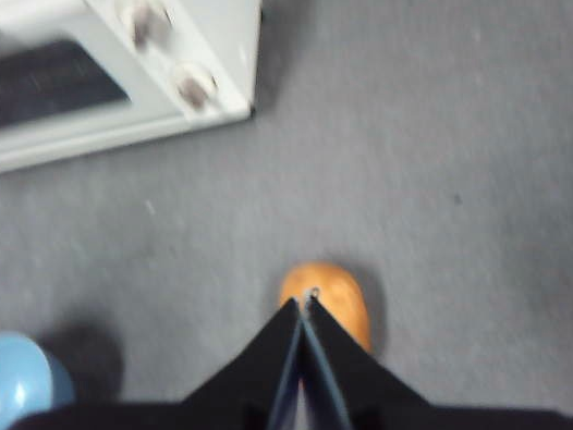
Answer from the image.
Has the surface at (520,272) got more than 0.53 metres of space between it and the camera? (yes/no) no
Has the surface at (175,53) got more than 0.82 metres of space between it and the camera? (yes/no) no
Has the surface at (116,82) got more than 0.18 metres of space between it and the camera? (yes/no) yes
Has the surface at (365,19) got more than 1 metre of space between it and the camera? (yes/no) no
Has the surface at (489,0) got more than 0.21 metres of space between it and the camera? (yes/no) yes
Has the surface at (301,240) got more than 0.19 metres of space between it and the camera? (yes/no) yes
